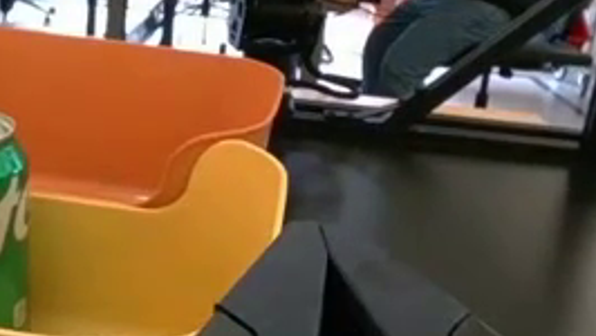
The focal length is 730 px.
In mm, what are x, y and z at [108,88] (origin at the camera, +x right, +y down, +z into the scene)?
(-145, -61, 542)

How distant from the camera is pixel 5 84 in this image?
0.54 m

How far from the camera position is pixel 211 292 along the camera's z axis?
0.38 metres

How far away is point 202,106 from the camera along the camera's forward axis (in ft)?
1.78

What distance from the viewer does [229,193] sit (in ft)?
1.18

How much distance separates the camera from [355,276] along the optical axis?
3.38 inches

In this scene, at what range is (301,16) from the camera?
717 millimetres

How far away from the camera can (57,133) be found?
1.807 ft

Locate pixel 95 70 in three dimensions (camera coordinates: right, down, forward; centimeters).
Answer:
(-15.5, -7.4, 53.9)

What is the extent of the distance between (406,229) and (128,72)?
0.24 meters

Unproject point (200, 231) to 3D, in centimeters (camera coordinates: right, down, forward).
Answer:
(-5.1, 3.3, 37.5)

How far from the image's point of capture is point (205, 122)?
0.54 m

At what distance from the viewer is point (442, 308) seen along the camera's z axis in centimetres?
7.8
